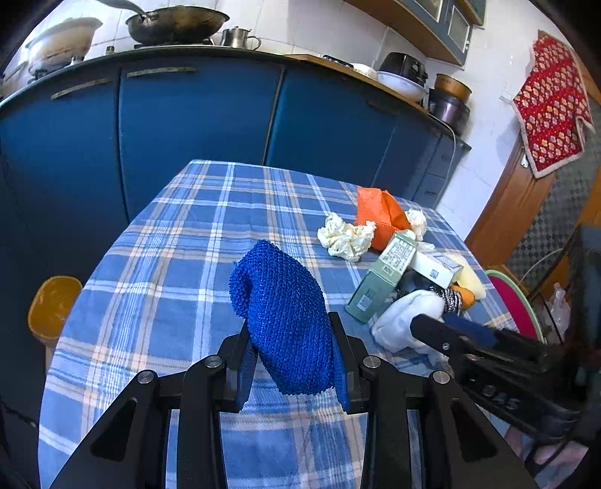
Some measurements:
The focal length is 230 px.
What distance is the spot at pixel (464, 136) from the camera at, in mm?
997 mm

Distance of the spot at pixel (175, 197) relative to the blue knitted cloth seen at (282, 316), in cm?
27.6 cm

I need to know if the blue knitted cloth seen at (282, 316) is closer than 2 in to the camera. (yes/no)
no

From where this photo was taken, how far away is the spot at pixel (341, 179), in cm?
76.6 cm

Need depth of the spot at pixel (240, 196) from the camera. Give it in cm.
32.1 cm

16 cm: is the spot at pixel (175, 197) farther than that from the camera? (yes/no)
yes

